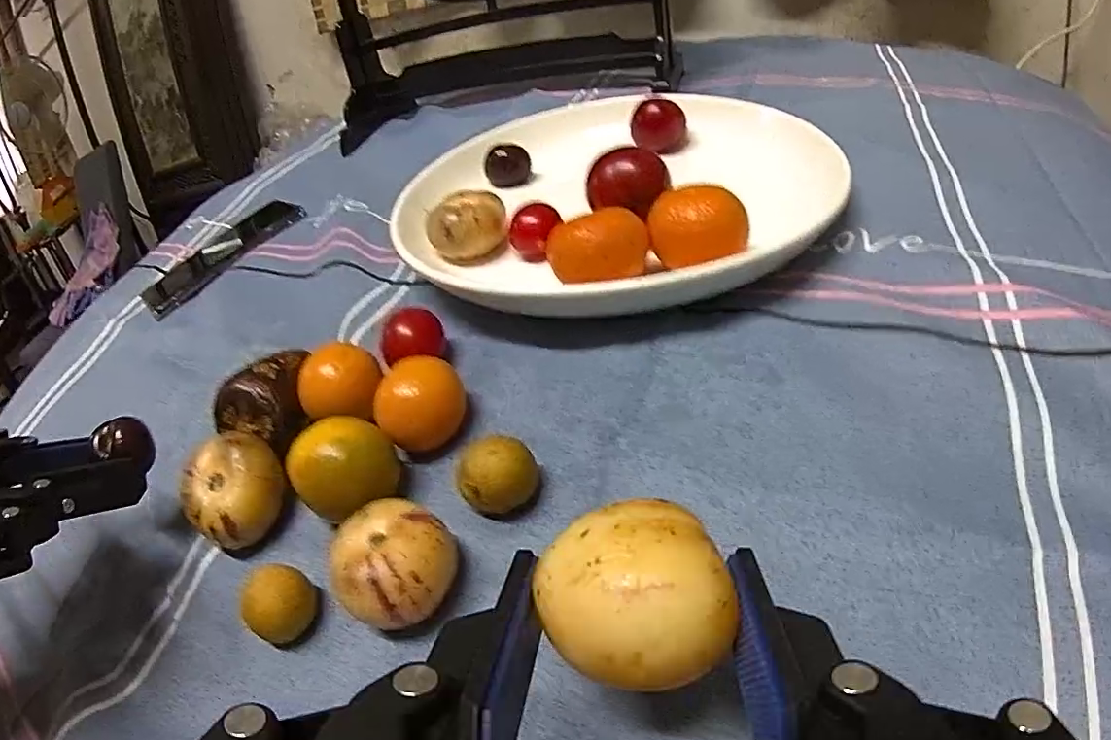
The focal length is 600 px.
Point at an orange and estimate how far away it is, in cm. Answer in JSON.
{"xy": [696, 221], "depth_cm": 24.4}
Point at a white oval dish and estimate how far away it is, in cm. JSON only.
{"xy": [788, 173], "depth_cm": 32.0}
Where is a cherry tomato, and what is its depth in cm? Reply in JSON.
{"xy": [410, 331], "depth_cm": 23.9}
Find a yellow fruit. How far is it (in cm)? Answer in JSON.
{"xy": [340, 462], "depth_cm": 18.3}
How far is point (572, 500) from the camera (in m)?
0.195
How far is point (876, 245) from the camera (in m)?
0.273
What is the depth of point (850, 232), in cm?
28.3
